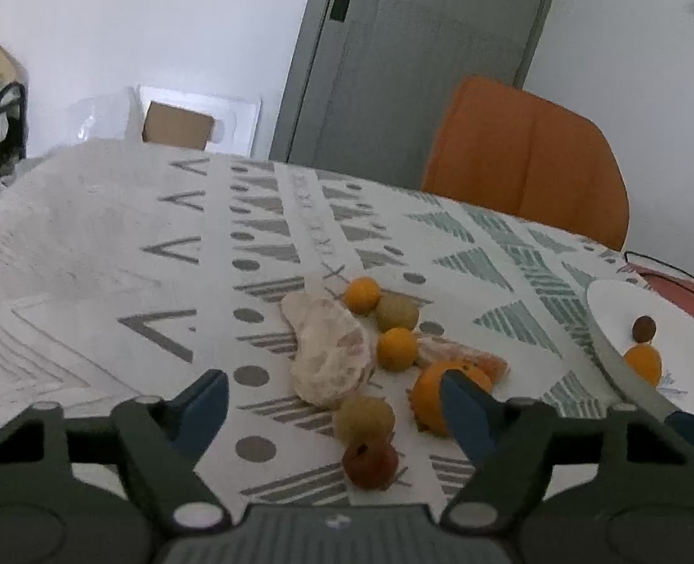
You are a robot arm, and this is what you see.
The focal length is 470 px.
Quick one: depth of the spot at pixel 399,286 in m? Answer in JSON.
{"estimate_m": 0.343}
what is distance of the spot at pixel 301,399 to the camera
I need it in m. Answer in JSON.
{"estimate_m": 0.235}
How far back from the lens is the spot at pixel 385,252 in m? Answer in JSON.
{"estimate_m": 0.385}
From this vantage point, how far off is the spot at pixel 231,202 in m? Answer in JSON.
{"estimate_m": 0.394}
Can you tell how much farther the camera is from the spot at pixel 412,382 than from the spot at pixel 143,491 in m? Answer in JSON.
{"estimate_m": 0.202}
how far apart the spot at pixel 231,202 and the spot at pixel 143,491
I need it in m. Answer in JSON.
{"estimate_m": 0.349}
